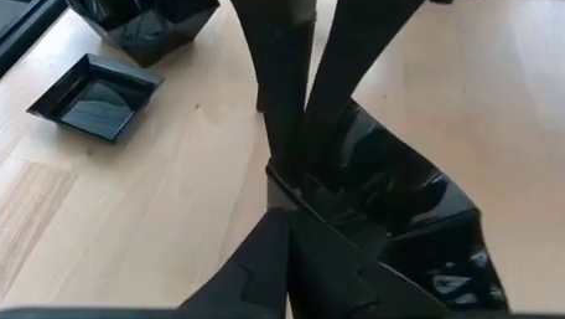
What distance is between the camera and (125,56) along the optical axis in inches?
11.62

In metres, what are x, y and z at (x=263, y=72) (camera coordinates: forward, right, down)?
(0.127, -0.006, -0.027)

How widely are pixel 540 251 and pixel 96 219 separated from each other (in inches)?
9.64

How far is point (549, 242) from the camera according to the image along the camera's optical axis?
239 millimetres

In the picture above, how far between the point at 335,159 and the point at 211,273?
0.091 meters

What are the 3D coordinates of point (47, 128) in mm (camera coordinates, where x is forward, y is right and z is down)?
(243, -149, -20)

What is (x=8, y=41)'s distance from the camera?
287 mm

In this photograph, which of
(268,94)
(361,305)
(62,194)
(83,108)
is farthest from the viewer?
(83,108)

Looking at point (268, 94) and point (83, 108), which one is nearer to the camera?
point (268, 94)

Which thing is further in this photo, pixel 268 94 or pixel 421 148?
pixel 421 148

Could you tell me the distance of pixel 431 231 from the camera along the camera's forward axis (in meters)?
0.154

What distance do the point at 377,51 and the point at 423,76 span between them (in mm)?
225

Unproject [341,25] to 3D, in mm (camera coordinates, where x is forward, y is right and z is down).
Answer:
(112, 16, -36)

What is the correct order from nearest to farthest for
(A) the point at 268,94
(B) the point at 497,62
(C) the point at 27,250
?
(A) the point at 268,94 < (C) the point at 27,250 < (B) the point at 497,62

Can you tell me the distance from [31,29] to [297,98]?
27.8 cm

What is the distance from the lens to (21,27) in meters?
0.300

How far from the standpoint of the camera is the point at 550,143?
0.291 meters

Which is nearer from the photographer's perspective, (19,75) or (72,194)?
(72,194)

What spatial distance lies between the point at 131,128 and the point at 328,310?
215 millimetres

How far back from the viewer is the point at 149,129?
25.3cm

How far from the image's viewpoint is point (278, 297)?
6.3 centimetres

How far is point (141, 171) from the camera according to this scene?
0.232m

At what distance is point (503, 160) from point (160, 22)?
0.271m
